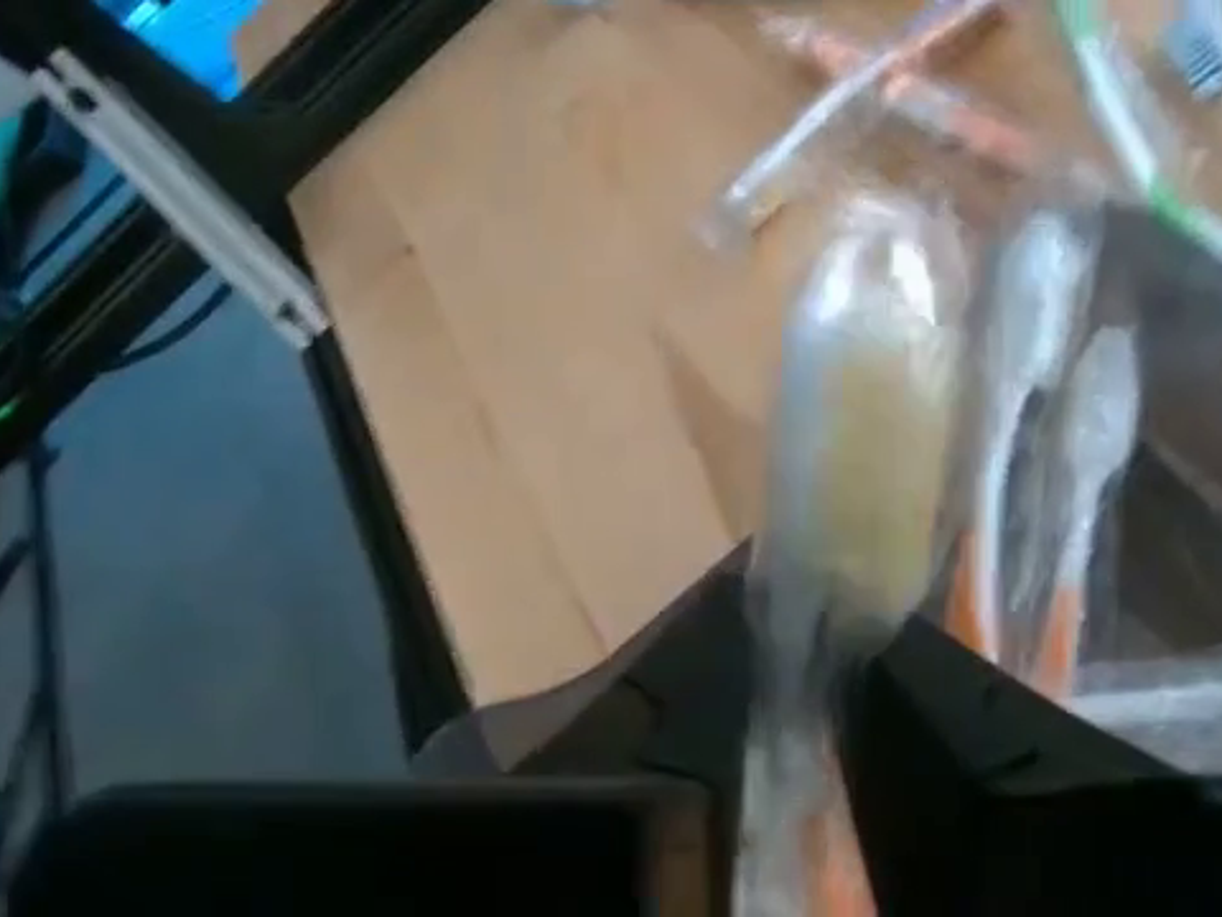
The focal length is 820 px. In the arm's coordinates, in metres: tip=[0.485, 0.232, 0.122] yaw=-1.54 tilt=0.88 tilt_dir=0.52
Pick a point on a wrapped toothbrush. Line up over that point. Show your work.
Wrapped toothbrush: at (854, 485)
Where the gripper would land: (996, 692)
Gap right in the image ≈ 0.017 m (measured parallel to the ground, though from here the point appears left of the landing spot)
Gap up in the image ≈ 0.005 m
Image right, in the arm's axes = (cos(yaw), sin(yaw)) = (cos(-1.54), sin(-1.54)) = (0.031, -1.000)
Image up, in the arm's axes = (-sin(yaw), cos(yaw)) = (1.000, 0.031)
Move = gap right * image right + gap up * image up = 0.017 * (0.031, -1.000) + 0.005 * (1.000, 0.031) = (0.006, -0.017) m
Target = tip + move = (0.485, 0.232) + (0.006, -0.017) = (0.491, 0.215) m
Length of the move = sqrt(0.006^2 + (-0.017)^2) = 0.018 m
Lined up before the move (within 0.02 m)? 0.018 < 0.02, so yes
